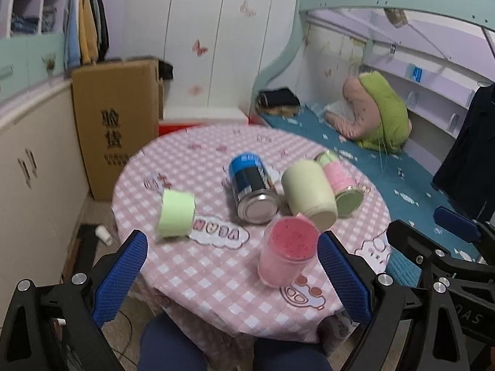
From the image, the width of the can located at [253, 188] is estimated at 5.9 cm.
The estimated depth of the cardboard box located at [116, 98] from the camera is 95.2 cm.
From the camera's viewpoint, the closer of the can located at [253, 188] and the cup located at [291, 239] is the cup.
